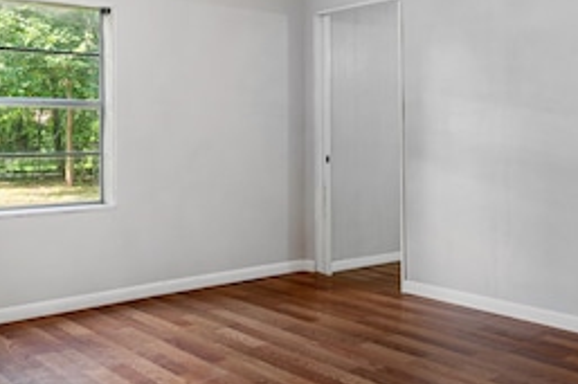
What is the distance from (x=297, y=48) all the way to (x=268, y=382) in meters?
3.24

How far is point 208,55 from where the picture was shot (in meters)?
5.31

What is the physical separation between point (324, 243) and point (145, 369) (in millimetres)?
2679

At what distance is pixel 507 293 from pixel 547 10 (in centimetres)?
181

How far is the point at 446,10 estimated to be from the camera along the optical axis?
4882mm

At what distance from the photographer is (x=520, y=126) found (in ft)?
15.0

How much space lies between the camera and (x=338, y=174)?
19.8ft

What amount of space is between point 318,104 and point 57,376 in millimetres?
3265

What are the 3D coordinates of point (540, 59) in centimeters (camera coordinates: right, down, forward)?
(155, -84, 442)

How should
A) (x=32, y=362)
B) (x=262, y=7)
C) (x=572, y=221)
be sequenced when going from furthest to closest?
(x=262, y=7) → (x=572, y=221) → (x=32, y=362)

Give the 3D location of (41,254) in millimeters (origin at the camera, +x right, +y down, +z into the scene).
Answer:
(-1620, 401, 4543)

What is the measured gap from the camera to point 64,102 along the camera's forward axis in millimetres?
4670

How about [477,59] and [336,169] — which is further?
[336,169]

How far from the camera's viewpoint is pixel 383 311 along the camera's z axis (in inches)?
190

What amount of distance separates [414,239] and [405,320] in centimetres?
79

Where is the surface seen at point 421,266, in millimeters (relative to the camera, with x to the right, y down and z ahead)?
(938, 513, 5200)

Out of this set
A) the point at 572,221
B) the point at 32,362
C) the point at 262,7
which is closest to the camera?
the point at 32,362

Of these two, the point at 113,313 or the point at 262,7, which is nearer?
the point at 113,313

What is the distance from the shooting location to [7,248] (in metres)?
4.39

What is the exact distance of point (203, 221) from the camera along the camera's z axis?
212 inches

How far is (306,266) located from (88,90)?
8.02ft

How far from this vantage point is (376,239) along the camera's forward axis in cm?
647

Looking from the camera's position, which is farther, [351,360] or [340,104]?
[340,104]
